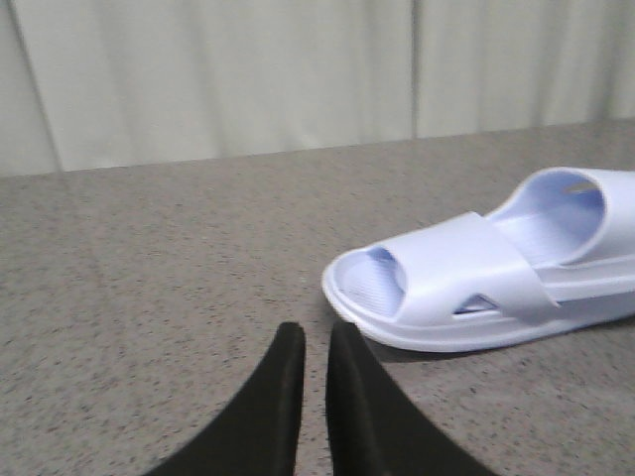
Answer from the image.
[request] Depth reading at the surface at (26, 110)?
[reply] It's about 20.9 inches away.
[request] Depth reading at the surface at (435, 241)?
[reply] It's about 12.9 inches away.
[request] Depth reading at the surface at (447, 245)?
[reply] It's about 12.6 inches away.
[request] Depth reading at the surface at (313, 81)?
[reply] It's about 23.0 inches away.
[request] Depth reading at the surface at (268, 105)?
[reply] It's about 23.1 inches away.
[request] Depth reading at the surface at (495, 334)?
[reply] It's about 12.1 inches away.
